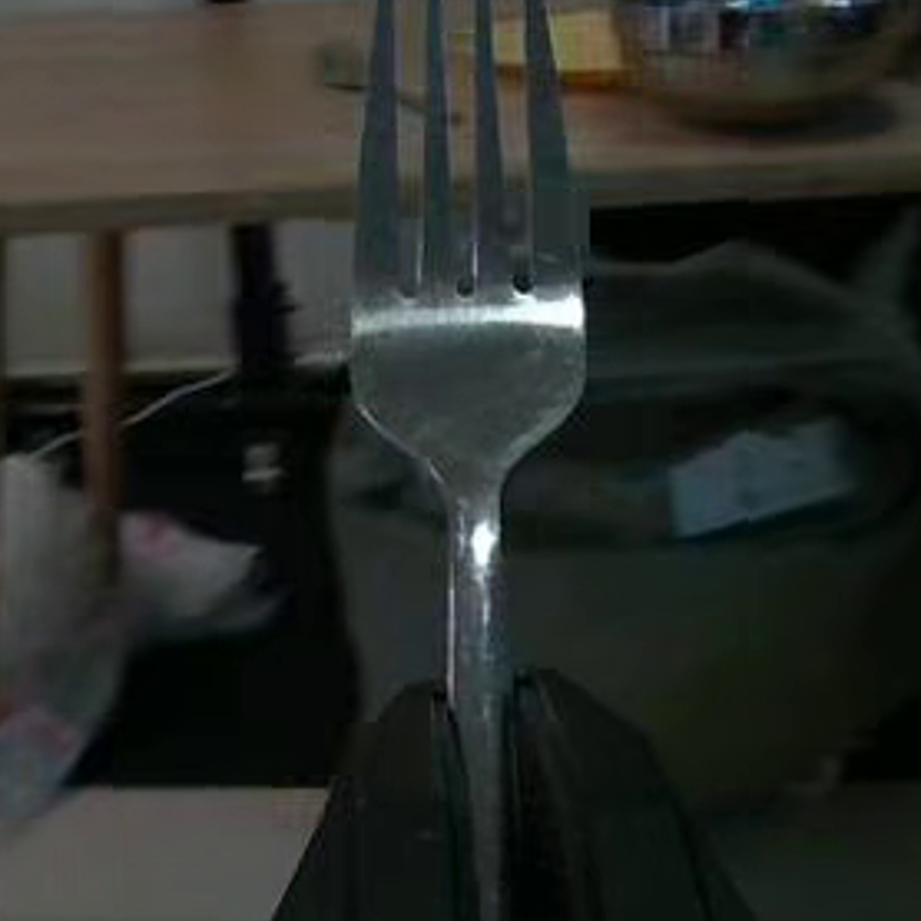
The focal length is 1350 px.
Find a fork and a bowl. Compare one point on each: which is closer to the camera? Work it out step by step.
Fork: pixel (468, 339), depth: about 12.8 cm
Bowl: pixel (740, 48), depth: about 66.2 cm
Comparison: 12.8 < 66.2
Closer: fork
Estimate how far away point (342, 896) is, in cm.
8.0
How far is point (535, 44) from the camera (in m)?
0.15
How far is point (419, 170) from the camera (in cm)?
14.0
